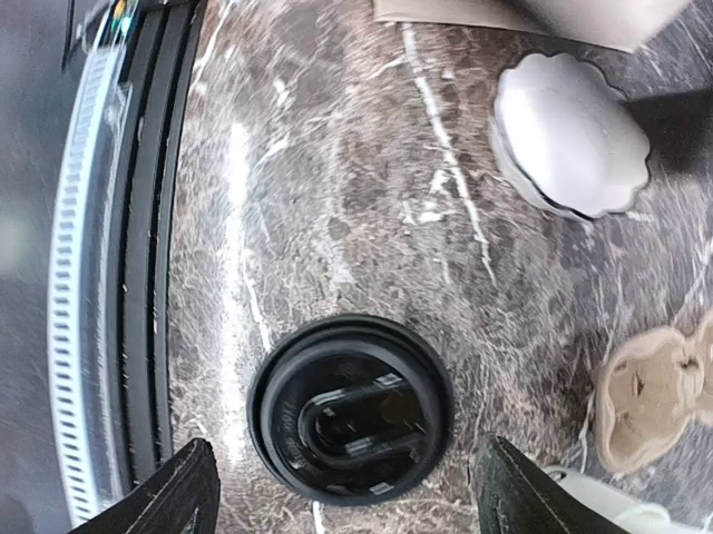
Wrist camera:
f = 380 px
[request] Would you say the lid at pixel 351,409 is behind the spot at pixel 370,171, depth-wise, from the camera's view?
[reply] No.
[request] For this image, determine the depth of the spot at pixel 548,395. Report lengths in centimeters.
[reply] 25.4 centimeters.
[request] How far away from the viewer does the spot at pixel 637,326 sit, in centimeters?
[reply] 25.7 centimeters.
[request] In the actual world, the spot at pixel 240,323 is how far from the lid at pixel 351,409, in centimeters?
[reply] 14.9 centimeters.
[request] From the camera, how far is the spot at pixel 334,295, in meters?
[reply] 0.264 meters.
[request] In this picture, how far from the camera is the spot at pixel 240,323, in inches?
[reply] 10.4 inches.
